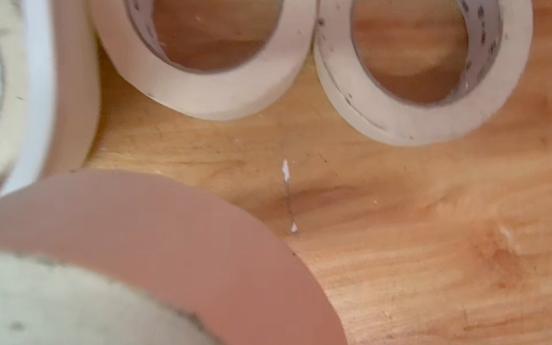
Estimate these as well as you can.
Checking: how far is the surface at <248, 48> from my camera right now?
Answer:
Roughly 0.242 m.
Of the two, the surface at <447, 199> and the surface at <297, 47>, which is closest to the camera?
Answer:
The surface at <297, 47>.
How far away from the viewer does the surface at <389, 198> sit?
Answer:
Roughly 0.240 m.
Based on this photo, what's the distance between the surface at <248, 48> and the surface at <297, 47>?
Answer:
Roughly 0.047 m.
Please report the distance between the lens and the surface at <312, 50>.
Answer:
Roughly 0.240 m.
